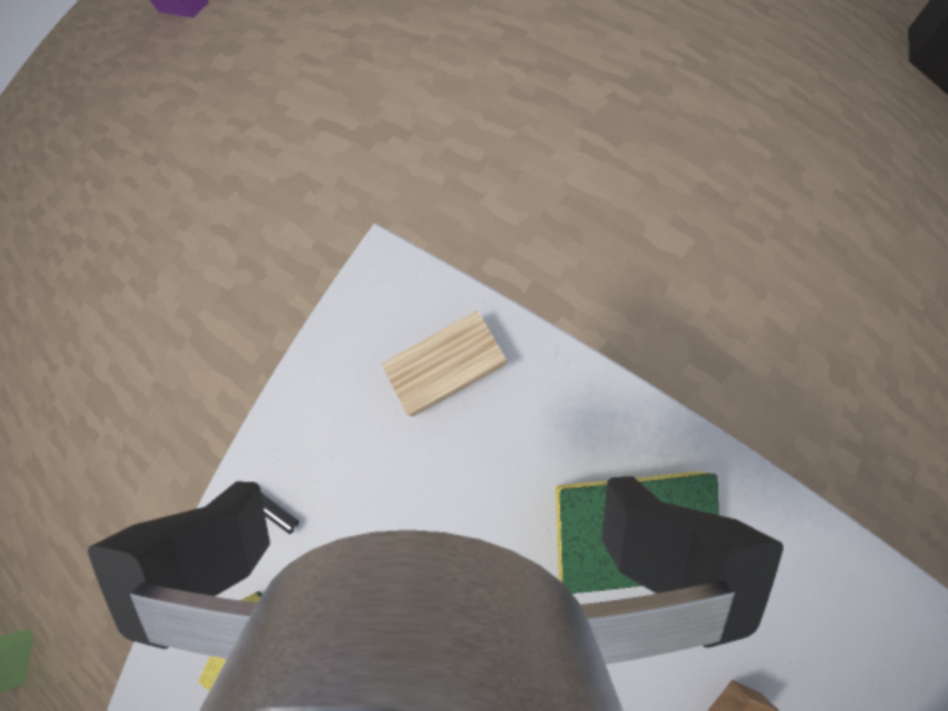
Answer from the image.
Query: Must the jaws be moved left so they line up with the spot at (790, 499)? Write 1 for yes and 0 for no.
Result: 0
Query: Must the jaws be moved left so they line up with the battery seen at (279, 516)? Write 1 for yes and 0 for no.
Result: 1
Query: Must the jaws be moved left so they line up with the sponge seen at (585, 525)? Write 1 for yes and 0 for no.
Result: 0
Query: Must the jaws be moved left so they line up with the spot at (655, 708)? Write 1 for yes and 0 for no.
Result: 0
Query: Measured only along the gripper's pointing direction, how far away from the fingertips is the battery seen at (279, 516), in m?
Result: about 0.182m
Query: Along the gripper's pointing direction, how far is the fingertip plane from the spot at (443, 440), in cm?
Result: about 20.1cm
